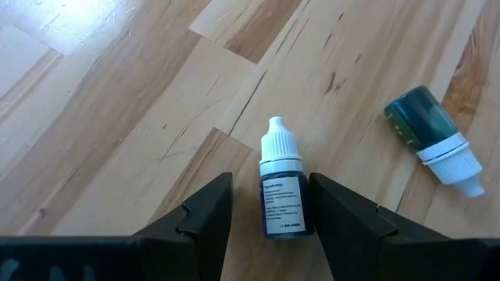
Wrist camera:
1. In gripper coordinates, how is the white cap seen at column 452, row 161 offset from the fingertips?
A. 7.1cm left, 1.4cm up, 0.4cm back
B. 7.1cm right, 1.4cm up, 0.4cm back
B
